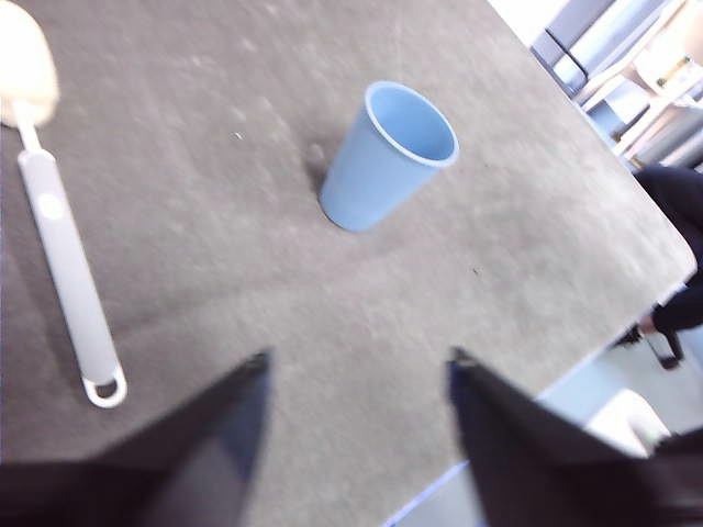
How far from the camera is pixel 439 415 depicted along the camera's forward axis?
379 mm

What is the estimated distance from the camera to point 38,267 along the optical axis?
293mm

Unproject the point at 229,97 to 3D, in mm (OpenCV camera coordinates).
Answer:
(-118, -151, 451)

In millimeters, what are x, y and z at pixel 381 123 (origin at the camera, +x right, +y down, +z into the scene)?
(17, -112, 396)

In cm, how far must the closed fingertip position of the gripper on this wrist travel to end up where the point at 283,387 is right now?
20.9

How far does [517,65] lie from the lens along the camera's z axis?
0.857 m

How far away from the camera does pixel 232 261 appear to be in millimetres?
360

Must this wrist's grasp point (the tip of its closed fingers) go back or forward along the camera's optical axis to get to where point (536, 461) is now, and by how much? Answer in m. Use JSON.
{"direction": "back", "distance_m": 0.050}

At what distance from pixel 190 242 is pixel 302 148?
0.160 m

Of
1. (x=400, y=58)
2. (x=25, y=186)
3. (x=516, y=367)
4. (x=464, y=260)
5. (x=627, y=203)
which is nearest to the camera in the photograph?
(x=25, y=186)

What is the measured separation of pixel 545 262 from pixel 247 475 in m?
0.514

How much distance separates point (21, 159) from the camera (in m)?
0.301

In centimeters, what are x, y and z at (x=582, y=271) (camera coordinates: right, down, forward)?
(26.6, 0.9, 59.8)

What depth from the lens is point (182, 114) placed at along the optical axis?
0.412 m

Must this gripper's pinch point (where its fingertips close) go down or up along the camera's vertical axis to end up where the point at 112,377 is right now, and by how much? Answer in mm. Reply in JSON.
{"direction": "down", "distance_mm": 35}

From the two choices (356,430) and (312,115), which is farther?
(312,115)

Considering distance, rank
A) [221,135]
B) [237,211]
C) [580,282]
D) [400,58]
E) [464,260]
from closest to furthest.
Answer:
[237,211]
[221,135]
[464,260]
[580,282]
[400,58]

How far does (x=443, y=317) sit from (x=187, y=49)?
336 millimetres

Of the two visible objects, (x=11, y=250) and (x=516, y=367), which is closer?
(x=11, y=250)

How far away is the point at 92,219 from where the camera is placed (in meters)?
0.326

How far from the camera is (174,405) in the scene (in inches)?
11.35

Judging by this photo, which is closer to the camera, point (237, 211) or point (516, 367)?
point (237, 211)

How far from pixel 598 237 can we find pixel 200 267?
1.751 ft

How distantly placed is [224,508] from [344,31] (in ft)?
2.032

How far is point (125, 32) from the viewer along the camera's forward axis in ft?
1.411

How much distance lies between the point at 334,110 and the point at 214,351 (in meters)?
0.306

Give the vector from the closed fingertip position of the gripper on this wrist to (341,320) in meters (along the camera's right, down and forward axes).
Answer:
(-0.014, 0.016, 0.248)
